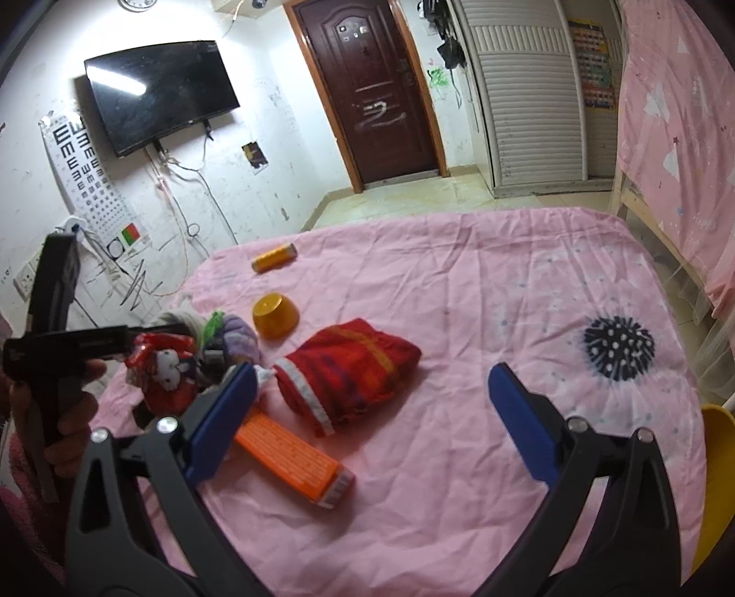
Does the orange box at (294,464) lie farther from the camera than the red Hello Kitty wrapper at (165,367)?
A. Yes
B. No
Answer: B.
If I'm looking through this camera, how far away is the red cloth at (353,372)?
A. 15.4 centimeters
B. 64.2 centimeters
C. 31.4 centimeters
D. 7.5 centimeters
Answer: A.
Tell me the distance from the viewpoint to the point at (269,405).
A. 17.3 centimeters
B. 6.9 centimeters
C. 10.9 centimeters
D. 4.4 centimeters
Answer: A.
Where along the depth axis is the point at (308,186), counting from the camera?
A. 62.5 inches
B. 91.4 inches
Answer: B.
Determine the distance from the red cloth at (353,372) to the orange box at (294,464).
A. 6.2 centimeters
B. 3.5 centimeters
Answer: A.
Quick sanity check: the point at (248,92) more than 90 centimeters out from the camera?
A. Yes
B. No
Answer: A.
